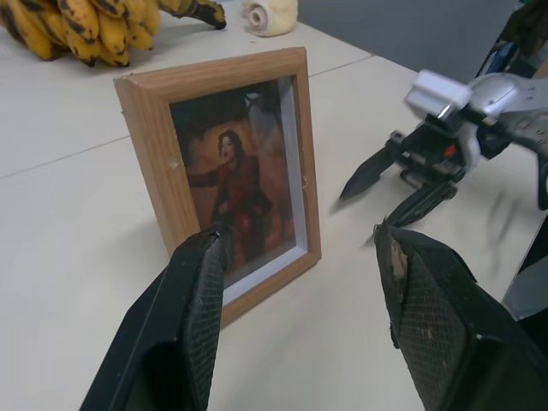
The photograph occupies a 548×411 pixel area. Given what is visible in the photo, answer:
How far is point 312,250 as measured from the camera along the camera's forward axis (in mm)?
275

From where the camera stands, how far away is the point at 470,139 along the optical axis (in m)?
0.285

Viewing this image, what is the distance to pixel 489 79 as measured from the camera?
292 millimetres

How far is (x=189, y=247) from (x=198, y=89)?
0.360 ft

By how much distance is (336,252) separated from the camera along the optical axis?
299 millimetres

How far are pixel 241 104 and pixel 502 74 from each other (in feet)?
0.814

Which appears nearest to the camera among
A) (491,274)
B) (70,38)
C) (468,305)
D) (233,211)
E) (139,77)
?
(468,305)

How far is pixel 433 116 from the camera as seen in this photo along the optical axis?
0.248 metres

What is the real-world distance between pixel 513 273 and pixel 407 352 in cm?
29.2

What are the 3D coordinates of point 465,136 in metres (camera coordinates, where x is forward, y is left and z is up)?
(0.285, -0.164, 0.059)

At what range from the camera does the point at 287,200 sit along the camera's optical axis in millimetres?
248

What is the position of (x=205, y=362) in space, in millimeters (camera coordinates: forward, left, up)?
(72, 14, -34)

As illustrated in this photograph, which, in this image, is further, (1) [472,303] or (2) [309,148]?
(2) [309,148]

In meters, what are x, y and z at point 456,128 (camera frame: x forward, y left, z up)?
(0.279, -0.153, 0.065)

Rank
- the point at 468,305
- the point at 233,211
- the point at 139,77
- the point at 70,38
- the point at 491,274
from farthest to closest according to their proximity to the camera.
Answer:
the point at 70,38 > the point at 491,274 > the point at 233,211 > the point at 139,77 > the point at 468,305

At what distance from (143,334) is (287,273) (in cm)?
20.7

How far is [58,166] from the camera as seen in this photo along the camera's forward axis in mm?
322

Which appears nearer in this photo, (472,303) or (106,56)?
(472,303)

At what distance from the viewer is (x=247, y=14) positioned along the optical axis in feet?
2.344

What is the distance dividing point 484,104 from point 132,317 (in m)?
0.314

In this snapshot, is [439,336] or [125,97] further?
[125,97]

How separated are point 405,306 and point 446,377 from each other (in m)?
0.020

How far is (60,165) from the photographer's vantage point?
1.062 feet
